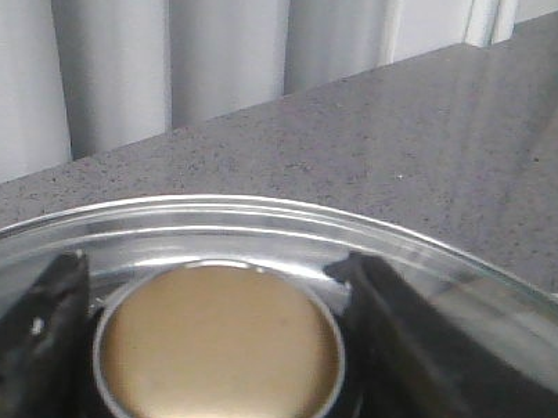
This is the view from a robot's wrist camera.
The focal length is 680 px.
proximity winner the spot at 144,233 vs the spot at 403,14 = the spot at 144,233
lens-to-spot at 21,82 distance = 47.8cm
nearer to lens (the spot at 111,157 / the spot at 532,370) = the spot at 532,370
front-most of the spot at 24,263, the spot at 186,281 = the spot at 186,281
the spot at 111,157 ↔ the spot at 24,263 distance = 29.7cm
